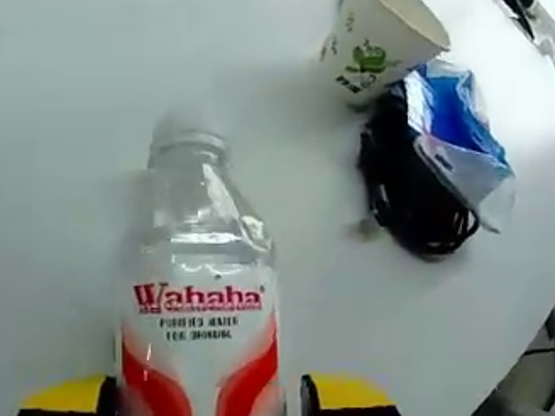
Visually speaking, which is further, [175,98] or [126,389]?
[175,98]

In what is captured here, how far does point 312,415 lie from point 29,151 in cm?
15.9

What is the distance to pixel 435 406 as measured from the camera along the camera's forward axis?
186mm

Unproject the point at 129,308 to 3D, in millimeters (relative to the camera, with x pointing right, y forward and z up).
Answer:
(-40, 90, -28)

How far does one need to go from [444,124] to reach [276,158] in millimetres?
130

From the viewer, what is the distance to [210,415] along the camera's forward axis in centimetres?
7.9

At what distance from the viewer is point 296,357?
0.159m

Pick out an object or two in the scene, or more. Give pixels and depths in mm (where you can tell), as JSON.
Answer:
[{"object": "white table", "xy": [29, 5], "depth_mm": 164}, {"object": "black cable", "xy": [410, 183]}, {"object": "paper cup", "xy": [381, 36], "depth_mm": 185}, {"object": "clear Wahaha water bottle", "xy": [198, 376]}, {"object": "blue packet", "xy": [462, 124], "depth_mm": 223}]

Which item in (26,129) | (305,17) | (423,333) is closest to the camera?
(26,129)

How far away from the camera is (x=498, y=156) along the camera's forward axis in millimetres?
191

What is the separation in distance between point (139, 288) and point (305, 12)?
0.899ft

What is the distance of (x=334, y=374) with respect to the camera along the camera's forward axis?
164mm

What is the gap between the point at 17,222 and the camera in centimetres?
12.3

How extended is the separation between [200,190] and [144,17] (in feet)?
0.510

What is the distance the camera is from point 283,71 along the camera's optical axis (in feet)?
0.751

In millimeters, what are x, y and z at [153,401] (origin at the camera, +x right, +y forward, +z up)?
(-31, 80, -51)

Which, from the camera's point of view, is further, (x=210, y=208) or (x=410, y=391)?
(x=410, y=391)

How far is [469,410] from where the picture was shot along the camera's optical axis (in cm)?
19.9
